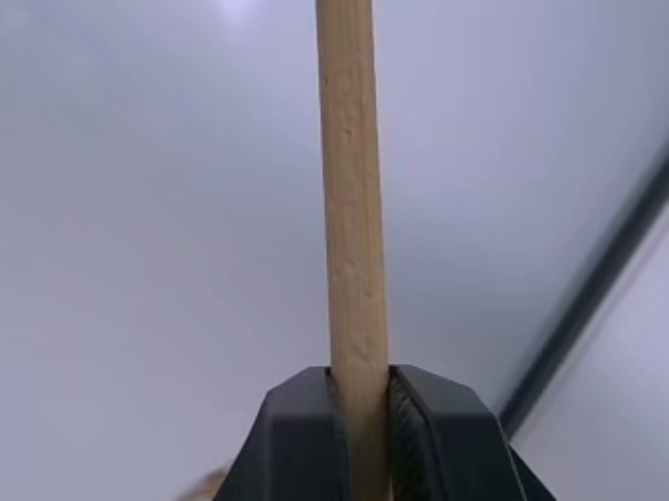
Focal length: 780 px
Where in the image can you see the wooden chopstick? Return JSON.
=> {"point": [349, 153]}
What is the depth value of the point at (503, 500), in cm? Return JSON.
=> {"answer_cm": 6.7}
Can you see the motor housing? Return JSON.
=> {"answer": false}
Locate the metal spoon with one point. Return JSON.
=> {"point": null}
